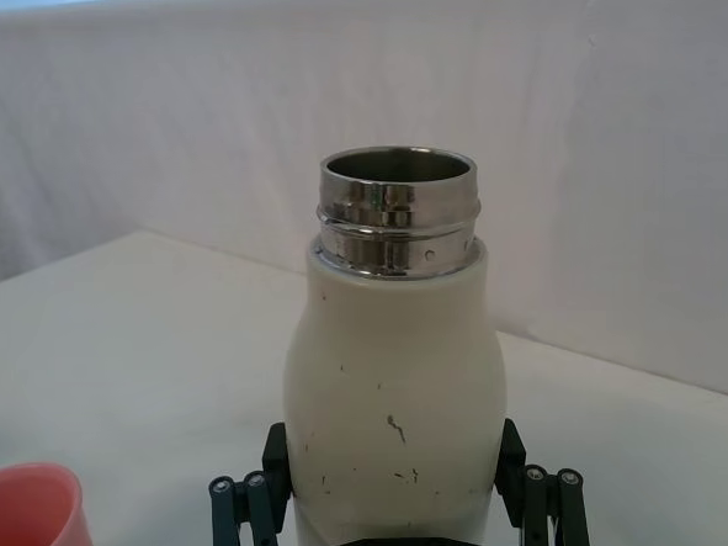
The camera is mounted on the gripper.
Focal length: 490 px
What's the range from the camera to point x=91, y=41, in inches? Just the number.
23.4

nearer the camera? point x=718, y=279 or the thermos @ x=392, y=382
thermos @ x=392, y=382

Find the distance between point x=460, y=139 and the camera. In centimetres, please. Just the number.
39.9

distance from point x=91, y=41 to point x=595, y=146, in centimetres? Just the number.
58.8

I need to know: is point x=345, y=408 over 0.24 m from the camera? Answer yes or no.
no

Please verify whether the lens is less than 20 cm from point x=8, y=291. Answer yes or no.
no

